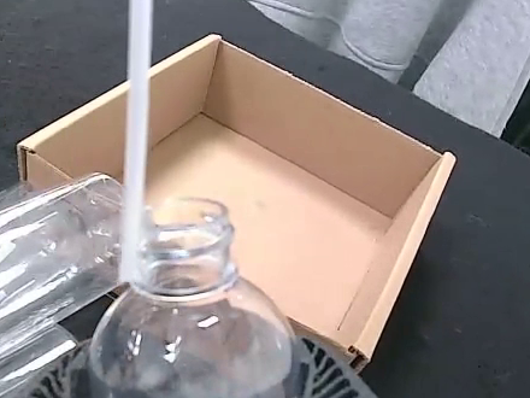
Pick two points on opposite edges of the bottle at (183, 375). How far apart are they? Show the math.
True size: about 4.2 cm
Edges: (90, 375), (296, 375)
Apparent size = 296 - 90 = 206 px
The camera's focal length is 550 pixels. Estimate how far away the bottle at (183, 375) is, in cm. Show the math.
Distance = focal length * true size / apparent size = 550 * 4.2 / 206 = 11.2 cm
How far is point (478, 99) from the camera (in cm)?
63.6
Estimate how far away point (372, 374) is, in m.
0.253
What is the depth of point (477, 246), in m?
0.341
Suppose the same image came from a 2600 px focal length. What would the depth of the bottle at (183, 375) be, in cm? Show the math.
Distance = focal length * true size / apparent size = 2600 * 4.2 / 206 = 53.0 cm
